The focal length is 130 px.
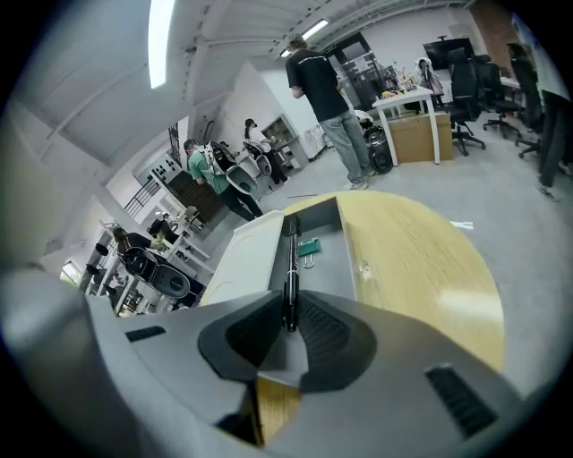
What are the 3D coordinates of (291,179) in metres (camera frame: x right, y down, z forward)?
(0.022, -1.065, 3.002)

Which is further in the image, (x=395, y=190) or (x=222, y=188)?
(x=222, y=188)

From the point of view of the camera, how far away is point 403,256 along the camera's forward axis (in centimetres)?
15.2

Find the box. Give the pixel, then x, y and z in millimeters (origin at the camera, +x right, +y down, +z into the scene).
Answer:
(329, 260), at (62, 57, 209)

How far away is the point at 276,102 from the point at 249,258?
344.3cm

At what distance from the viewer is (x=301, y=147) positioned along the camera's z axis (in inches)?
114.47

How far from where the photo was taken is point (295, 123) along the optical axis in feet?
8.483

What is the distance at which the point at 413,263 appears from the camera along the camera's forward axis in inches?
5.42

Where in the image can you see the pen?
(291, 267)

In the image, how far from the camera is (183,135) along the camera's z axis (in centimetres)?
296.5

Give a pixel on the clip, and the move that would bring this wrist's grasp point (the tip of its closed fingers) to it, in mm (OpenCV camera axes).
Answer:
[308,249], offset (38, -12, 124)

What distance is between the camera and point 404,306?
0.114 metres

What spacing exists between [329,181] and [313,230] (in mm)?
1905

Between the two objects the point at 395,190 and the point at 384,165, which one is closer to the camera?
the point at 395,190

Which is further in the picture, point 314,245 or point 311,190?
point 311,190

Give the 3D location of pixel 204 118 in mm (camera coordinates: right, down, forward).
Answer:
(-2690, -3359, 3117)

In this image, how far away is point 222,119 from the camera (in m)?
3.441

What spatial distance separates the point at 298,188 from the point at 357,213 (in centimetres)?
224.7

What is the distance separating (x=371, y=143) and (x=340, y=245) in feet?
5.803

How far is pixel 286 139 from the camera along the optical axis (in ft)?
9.672
